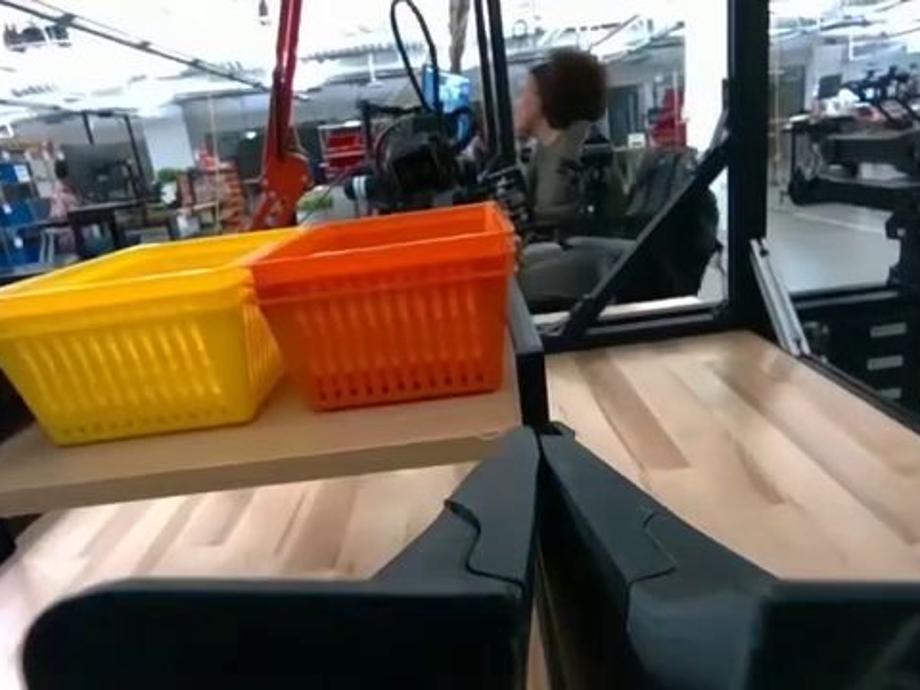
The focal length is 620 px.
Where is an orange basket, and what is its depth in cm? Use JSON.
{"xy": [382, 288], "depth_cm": 26.4}
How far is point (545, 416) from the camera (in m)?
0.24
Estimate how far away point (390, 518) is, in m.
0.47
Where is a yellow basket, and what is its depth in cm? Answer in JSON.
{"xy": [127, 338], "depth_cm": 26.1}
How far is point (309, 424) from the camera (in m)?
0.28
